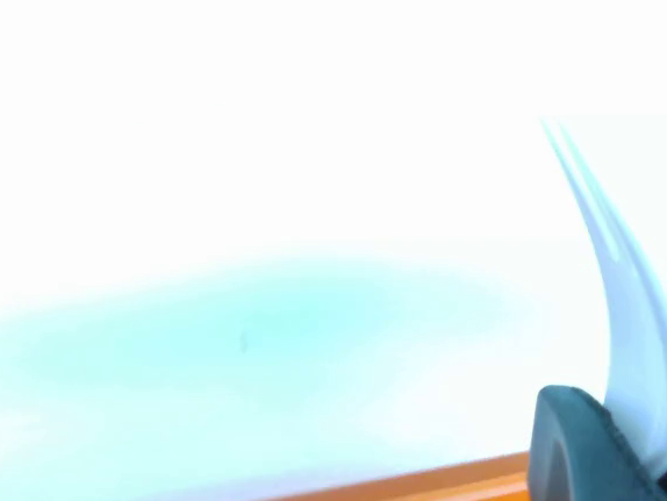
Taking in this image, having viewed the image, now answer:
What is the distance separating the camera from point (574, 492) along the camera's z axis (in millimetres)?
84

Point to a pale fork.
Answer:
[628, 288]

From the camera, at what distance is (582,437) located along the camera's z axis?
93mm

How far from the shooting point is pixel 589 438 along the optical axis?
0.092m

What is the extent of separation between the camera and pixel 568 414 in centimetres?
10.0

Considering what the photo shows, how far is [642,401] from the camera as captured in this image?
0.347ft

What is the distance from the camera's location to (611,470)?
0.278 feet
